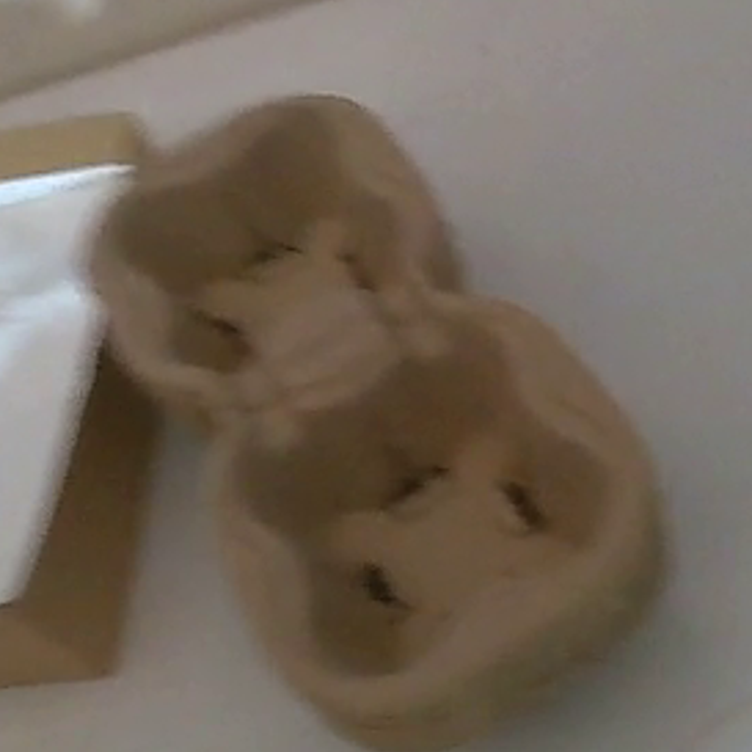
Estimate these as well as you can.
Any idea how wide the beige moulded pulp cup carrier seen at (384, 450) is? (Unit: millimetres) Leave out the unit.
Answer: 98
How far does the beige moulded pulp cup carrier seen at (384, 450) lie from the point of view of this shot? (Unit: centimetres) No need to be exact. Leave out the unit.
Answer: 31
